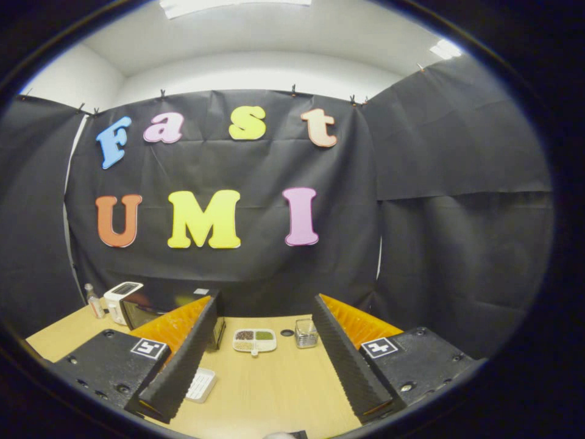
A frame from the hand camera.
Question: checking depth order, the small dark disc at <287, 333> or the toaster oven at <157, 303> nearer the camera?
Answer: the toaster oven

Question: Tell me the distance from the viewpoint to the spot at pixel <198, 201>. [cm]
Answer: 85.6 centimeters

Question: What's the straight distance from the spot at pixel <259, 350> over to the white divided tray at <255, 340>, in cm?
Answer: 6.7 centimeters

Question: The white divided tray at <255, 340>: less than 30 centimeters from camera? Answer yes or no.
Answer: no

